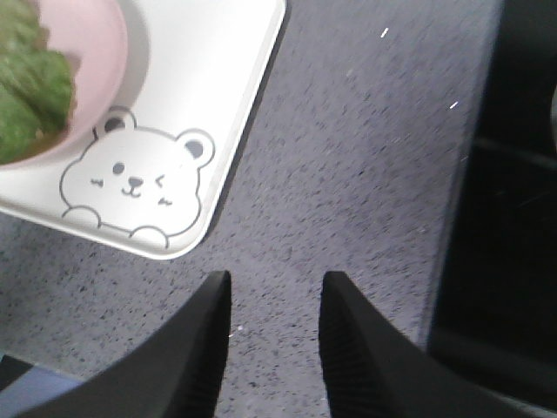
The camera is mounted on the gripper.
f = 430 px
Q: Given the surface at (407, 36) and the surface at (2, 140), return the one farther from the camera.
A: The surface at (407, 36)
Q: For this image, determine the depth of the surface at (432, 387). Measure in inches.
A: About 2.6 inches
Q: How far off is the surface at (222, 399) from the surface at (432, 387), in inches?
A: About 10.6 inches
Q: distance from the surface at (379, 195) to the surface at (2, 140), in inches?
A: About 11.4 inches
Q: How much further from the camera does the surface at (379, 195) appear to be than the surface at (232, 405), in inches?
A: About 1.8 inches
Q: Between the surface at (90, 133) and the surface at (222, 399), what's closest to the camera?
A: The surface at (222, 399)
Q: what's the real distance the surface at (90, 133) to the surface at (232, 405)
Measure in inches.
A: About 9.4 inches
